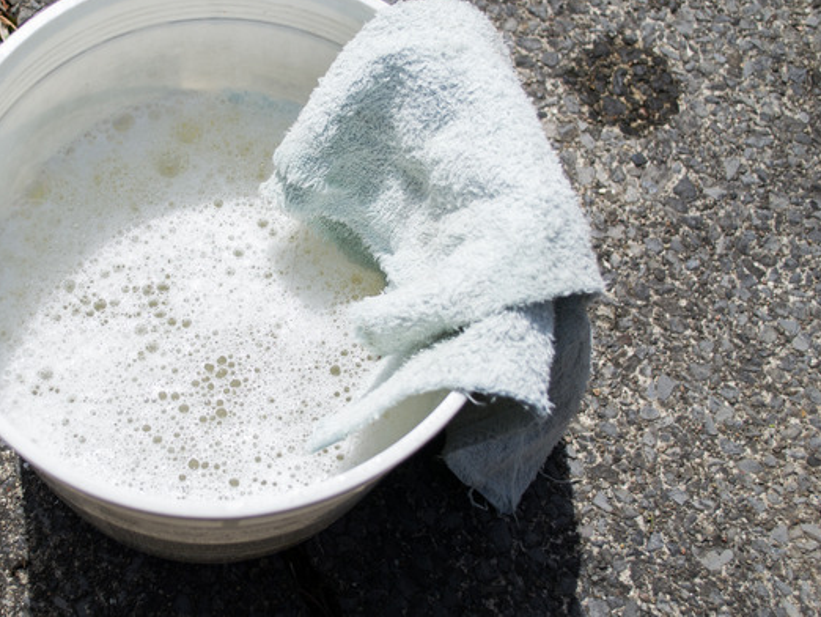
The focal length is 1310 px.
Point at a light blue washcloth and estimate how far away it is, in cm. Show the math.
Location: (452, 235)
Edges: (386, 8), (513, 509)
Size in pixels = sqrt((513 - 386)^2 + (509 - 8)^2) = 517 px
Actual size ≈ 24.8 cm
Depth = focal length * actual size / size in pixels = 1310 * 24.8 / 517 = 62.8 cm
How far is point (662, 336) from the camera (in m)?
0.76
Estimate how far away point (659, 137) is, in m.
0.81
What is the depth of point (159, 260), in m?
0.73
